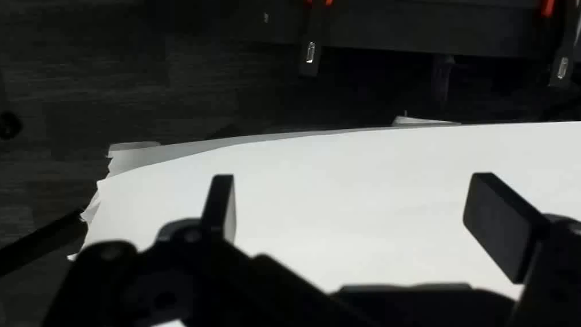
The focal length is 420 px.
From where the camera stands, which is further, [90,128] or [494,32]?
[90,128]

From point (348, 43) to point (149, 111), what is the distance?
946 mm

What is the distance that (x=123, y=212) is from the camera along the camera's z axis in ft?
1.329

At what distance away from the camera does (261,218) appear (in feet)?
1.340

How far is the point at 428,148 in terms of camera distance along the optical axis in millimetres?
386

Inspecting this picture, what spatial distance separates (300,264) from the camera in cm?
42.2

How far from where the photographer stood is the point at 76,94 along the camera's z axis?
1.290 meters

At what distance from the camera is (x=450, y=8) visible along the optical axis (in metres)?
0.458

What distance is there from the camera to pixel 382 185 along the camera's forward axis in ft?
1.304

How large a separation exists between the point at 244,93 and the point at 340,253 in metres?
0.899

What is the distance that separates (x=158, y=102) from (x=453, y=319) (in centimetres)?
128.2

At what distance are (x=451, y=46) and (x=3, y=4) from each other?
1.352 meters

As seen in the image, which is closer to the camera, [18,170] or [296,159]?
[296,159]

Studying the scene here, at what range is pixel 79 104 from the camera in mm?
1295

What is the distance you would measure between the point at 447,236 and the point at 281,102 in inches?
34.96

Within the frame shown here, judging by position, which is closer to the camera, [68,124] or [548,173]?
[548,173]

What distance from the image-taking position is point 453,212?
40.1cm

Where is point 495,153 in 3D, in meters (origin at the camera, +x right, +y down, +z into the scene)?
(0.189, -0.009, 0.389)

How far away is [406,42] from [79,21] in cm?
112.1

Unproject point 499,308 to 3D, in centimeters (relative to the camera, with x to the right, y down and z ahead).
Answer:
(4.4, 3.0, 8.7)

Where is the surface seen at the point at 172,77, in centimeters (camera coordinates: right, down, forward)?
(-35.2, -25.6, 125.6)
